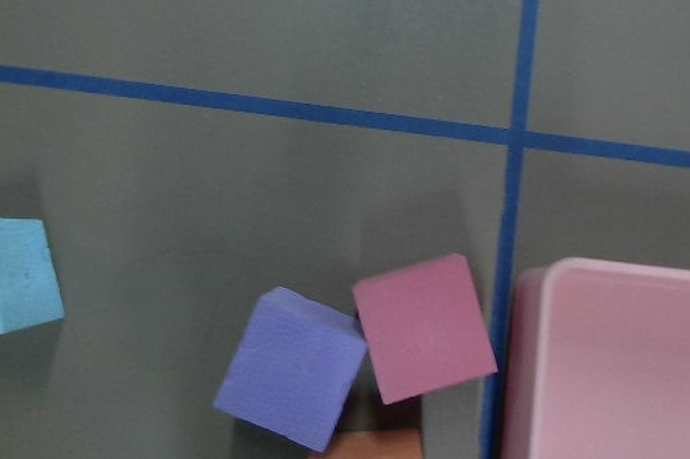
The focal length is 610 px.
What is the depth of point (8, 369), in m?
0.35
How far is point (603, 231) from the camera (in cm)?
36.6
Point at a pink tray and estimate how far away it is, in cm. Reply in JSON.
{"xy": [673, 394], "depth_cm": 36.1}
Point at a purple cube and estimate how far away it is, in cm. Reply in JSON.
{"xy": [299, 357], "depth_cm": 29.7}
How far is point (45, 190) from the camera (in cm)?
35.4
